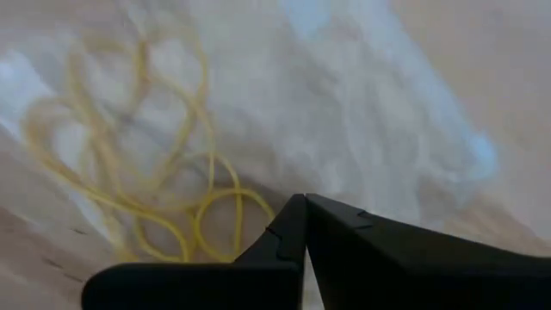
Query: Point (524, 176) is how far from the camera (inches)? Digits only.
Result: 5.8
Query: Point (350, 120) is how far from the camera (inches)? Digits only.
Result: 5.3
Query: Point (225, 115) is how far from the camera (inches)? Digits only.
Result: 4.9
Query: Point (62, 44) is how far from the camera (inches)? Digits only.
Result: 4.5
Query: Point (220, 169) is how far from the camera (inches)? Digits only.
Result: 4.8
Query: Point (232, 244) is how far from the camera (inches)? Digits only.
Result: 4.7
